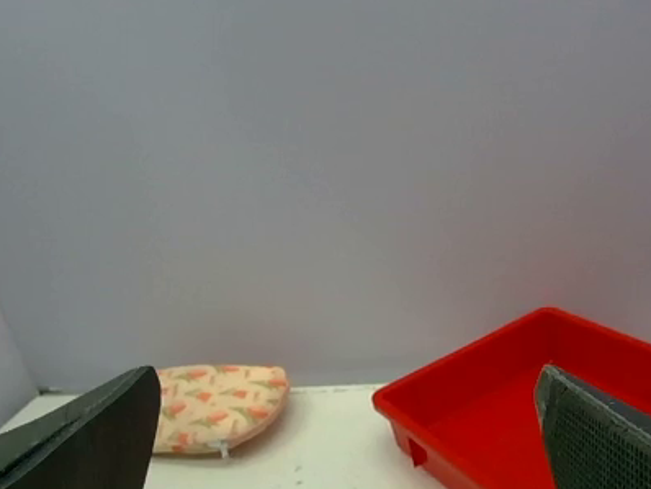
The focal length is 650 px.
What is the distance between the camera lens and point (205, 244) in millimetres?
965

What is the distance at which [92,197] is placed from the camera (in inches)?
39.05

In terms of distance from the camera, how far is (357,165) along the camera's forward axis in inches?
33.75

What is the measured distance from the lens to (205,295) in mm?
995

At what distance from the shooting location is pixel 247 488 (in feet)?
2.496

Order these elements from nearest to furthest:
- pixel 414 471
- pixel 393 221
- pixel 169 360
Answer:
pixel 414 471 → pixel 393 221 → pixel 169 360

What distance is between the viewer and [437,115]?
0.805m

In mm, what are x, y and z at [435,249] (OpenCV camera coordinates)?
(149, 7, 867)

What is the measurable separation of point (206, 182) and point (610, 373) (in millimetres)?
596

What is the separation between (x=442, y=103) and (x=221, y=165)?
317 mm

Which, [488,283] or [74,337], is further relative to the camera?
[74,337]

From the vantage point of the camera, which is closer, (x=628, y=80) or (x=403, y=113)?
(x=628, y=80)

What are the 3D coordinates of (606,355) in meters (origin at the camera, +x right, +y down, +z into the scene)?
(0.344, 0.136, 0.768)

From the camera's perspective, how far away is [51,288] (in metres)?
1.080

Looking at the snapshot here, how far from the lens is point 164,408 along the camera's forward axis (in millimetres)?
874

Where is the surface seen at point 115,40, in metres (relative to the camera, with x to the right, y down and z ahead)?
(-0.281, -0.273, 0.886)

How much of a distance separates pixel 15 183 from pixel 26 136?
8.7 cm

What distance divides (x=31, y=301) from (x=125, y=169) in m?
0.328

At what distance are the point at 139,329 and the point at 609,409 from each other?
101.8 cm

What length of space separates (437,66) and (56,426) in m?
0.744

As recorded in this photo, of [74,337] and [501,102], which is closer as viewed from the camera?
[501,102]

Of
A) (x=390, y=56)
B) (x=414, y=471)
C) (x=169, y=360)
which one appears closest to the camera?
(x=414, y=471)

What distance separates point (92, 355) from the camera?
3.631 ft
